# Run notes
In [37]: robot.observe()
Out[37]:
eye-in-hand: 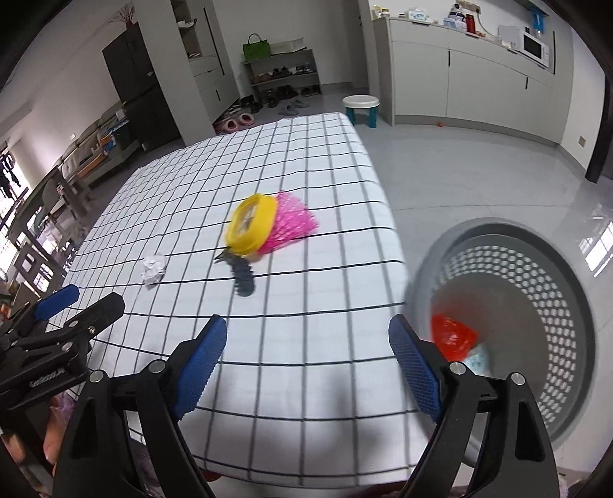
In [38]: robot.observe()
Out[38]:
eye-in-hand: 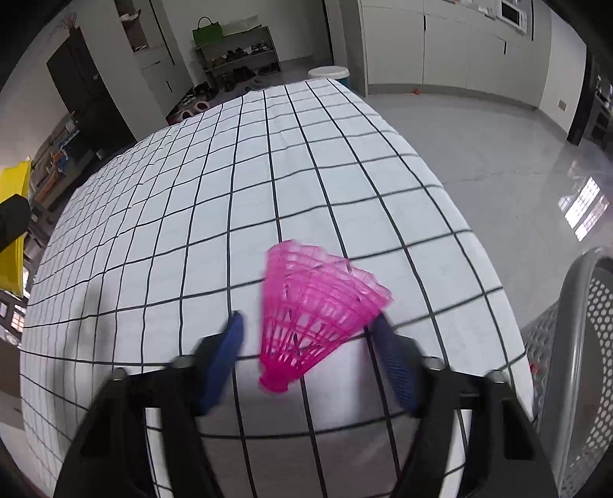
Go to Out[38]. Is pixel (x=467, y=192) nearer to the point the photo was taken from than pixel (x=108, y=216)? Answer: No.
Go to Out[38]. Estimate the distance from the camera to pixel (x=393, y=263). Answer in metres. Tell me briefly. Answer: Roughly 0.136 m from the viewpoint.
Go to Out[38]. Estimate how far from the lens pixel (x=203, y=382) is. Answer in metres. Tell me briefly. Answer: 0.069 m or so.
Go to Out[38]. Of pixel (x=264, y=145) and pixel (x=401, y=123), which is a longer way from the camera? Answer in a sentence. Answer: Pixel (x=401, y=123) lies farther out.
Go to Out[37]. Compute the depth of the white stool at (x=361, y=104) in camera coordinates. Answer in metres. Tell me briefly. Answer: 1.277 m, roughly.
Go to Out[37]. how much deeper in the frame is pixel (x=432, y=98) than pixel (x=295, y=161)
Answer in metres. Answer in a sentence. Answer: Depth difference is 0.801 m.
